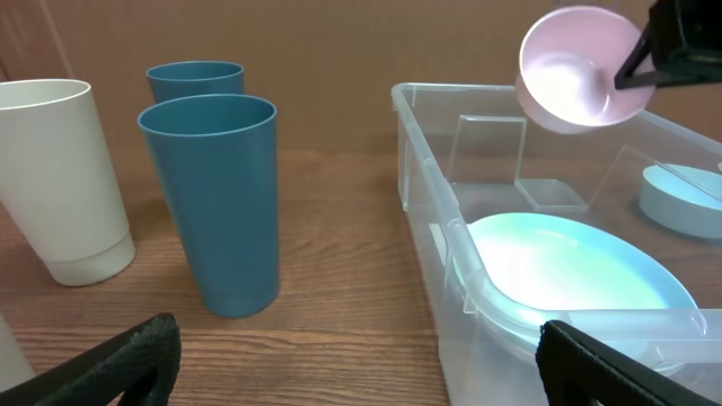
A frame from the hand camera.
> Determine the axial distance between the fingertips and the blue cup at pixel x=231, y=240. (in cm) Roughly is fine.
Roughly 15cm.
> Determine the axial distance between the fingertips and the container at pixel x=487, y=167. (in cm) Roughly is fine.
Roughly 39cm.
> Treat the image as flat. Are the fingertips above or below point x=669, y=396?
Above.
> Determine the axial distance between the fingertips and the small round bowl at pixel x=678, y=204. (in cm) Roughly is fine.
Roughly 22cm.
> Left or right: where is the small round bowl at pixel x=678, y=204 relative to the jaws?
Right.
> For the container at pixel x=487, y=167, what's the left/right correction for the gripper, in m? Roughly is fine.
Right 0.17m.
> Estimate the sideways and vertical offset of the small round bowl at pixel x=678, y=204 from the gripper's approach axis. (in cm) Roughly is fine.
Right 28cm and down 7cm.
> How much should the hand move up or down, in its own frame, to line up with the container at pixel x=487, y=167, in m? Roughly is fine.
Down 0.10m.
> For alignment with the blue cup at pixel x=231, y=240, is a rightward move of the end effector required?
No.
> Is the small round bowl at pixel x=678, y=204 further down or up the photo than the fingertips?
Up.
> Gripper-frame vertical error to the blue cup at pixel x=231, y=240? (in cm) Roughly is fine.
Down 7cm.
